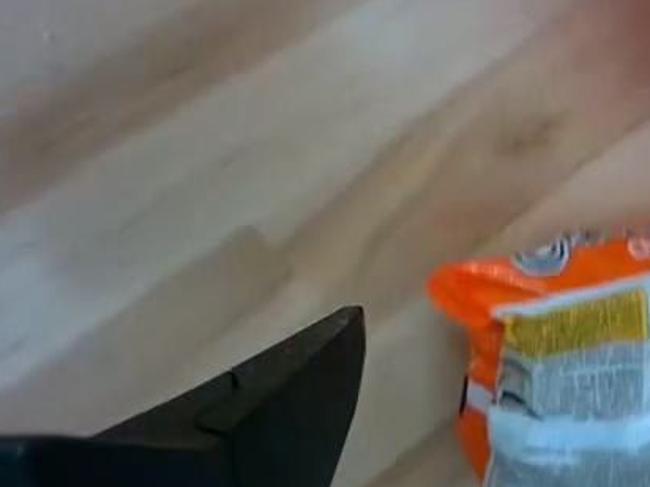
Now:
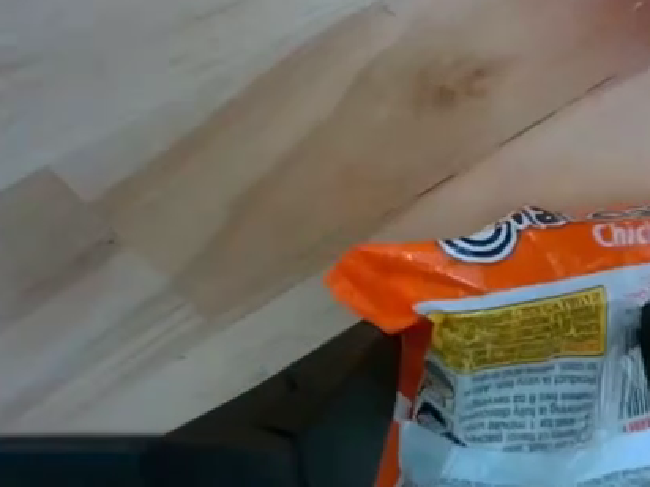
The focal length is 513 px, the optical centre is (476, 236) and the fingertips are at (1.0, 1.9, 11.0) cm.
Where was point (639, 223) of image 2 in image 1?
out of view
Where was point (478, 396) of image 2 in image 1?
[550, 378]
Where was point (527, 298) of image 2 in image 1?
[581, 299]
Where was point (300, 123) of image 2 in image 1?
[416, 176]
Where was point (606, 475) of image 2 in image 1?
out of view
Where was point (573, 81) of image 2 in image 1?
[617, 123]
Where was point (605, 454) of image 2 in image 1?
out of view
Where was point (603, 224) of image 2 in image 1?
[635, 238]
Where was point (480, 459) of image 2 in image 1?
[555, 429]
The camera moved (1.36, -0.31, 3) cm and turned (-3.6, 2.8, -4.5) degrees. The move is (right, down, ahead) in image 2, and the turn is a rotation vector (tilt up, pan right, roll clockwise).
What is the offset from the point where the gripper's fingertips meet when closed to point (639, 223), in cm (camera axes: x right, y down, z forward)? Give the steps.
Same point in image 1: out of view, so can't triangulate
Estimated depth ≈ 10.3 cm
Right of the camera = (x − centre x) × depth ÷ focal length = (639 − 476) × 10.3 ÷ 513 = 3.3 cm
Down from the camera = (y − centre y) × depth ÷ focal length = (223 − 236) × 10.3 ÷ 513 = -0.3 cm
From the fingertips = (right, down, depth) − fingertips = (3.3, -0.3, 10.3) − (1.0, 1.9, 11.0) = (2.3, -2.2, -0.7) cm
Is that point where the fingertips would close? no
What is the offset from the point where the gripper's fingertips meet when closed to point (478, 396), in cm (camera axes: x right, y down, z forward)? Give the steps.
Same point in image 1: (550, 378)
Lens distortion: small
With the camera's turn undone = (550, 378) rotated by (3.6, -2.8, 4.5) degrees = (514, 347)
Disparity in y = 347 − 396 = -49 px
Pixels from centre = 347 − 236 = 111 px
Depth = (focal length × move down − pixels from centre × move ahead) ÷ disparity = (513 × (-0.31) − 111 × 3) ÷ (-49) = (-159.03 − 333) ÷ (-49) = -492.03 ÷ (-49) = 10.0 cm
Right of the camera = (x − centre x) × depth ÷ focal length = (478 − 476) × 10.0 ÷ 513 = 0.0 cm
Down from the camera = (y − centre y) × depth ÷ focal length = (396 − 236) × 10.0 ÷ 513 = 3.1 cm
From the fingertips = (right, down, depth) − fingertips = (0.0, 3.1, 10.0) − (1.0, 1.9, 11.0) = (-1.0, 1.2, -1.0) cm
Is that point where the fingertips would close? yes
